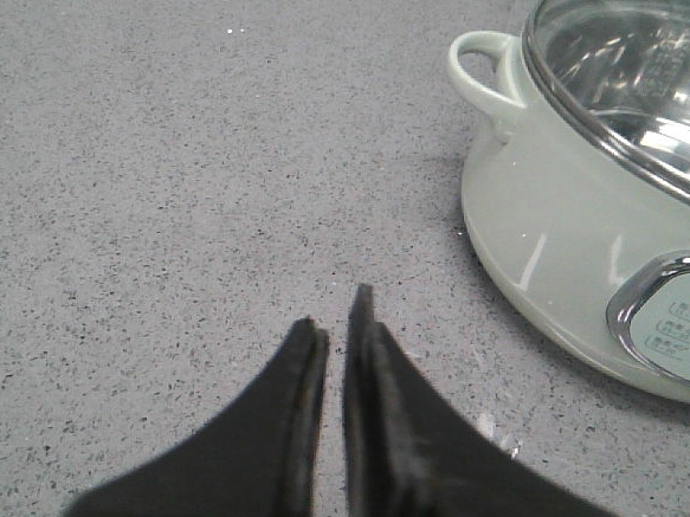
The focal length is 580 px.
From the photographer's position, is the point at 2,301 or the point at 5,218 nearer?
the point at 2,301

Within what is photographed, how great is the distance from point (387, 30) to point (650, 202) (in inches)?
15.54

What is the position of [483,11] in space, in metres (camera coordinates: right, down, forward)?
(0.148, -0.265, 0.613)

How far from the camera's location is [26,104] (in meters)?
0.426

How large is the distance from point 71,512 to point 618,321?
0.258m

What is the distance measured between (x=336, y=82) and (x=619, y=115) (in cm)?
22.4

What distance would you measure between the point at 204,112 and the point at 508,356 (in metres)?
0.285

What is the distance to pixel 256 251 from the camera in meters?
0.357

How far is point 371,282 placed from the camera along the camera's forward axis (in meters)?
0.350

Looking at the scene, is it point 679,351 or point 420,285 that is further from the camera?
point 420,285

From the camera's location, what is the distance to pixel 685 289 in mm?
240

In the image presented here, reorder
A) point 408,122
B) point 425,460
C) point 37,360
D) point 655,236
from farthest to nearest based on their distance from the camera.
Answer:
point 408,122 > point 37,360 > point 655,236 > point 425,460

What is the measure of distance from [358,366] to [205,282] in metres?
0.241

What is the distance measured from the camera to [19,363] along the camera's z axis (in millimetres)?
293

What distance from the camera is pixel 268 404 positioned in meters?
0.086

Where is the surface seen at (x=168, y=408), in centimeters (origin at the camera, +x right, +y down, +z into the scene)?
(-8.5, 7.2, 28.6)

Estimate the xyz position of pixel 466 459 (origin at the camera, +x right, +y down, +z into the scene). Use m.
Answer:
(0.015, 0.024, 0.072)

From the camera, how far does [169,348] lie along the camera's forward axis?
307mm

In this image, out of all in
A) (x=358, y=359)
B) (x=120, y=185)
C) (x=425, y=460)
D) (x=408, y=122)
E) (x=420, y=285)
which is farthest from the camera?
(x=408, y=122)

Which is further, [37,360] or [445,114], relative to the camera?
[445,114]

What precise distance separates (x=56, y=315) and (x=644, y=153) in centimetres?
29.4

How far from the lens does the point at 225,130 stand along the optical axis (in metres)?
0.432

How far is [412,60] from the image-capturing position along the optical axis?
0.528 meters
